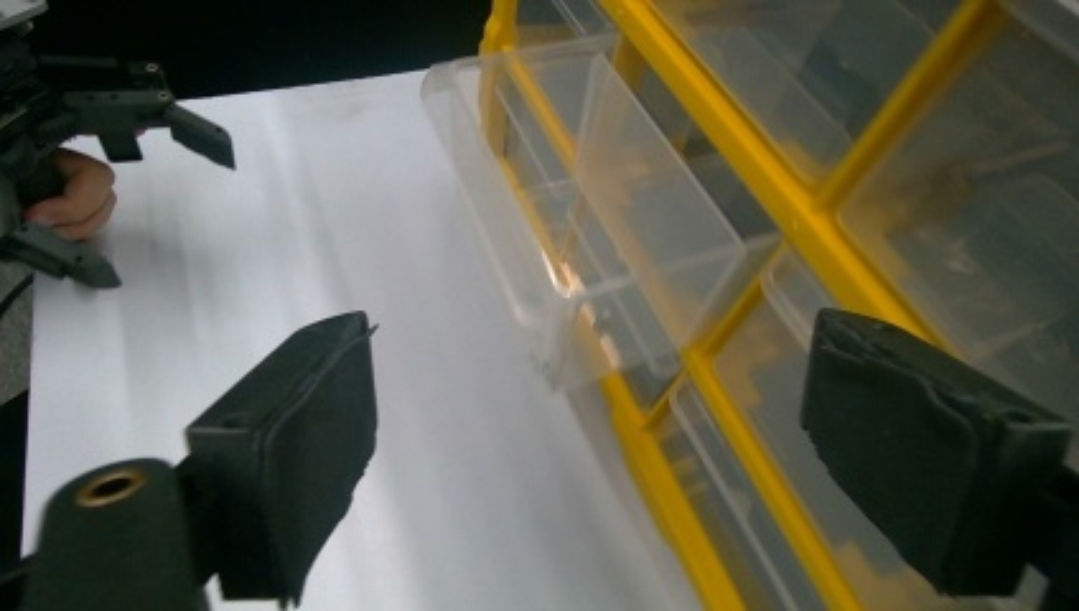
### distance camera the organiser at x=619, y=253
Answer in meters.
Around 0.285 meters.

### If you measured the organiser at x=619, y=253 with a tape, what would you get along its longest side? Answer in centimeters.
Roughly 15.6 centimeters.

